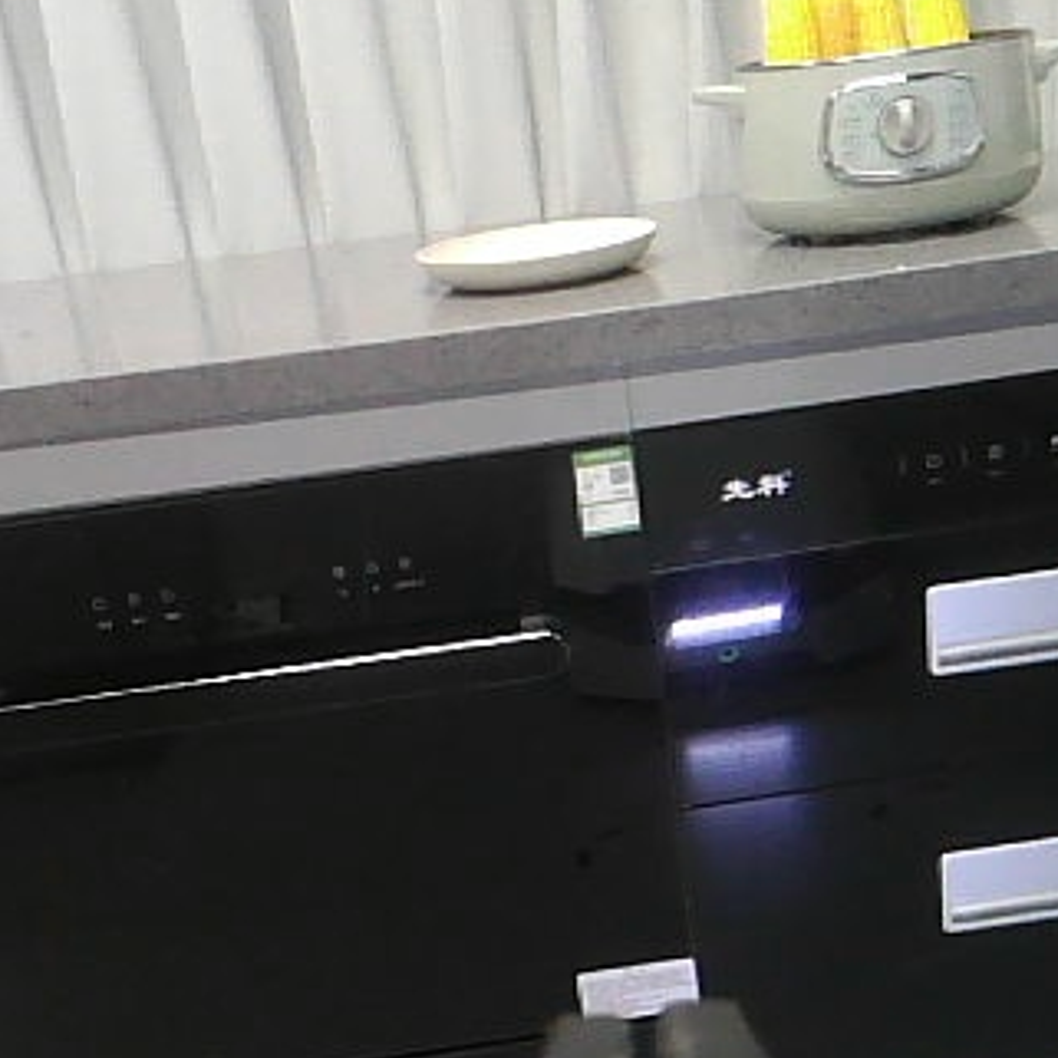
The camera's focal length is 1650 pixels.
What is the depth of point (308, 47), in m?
1.652
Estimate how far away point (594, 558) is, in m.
1.226
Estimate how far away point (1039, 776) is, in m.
1.335
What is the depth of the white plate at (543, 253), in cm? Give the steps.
Actual size: about 17.1 cm
Opposite edges: (428, 270), (650, 239)
Size in pixels = sqrt((650 - 428)^2 + (270 - 239)^2) = 224 px
Distance = focal length * actual size / size in pixels = 1650 * 17.1 / 224 = 126.0 cm
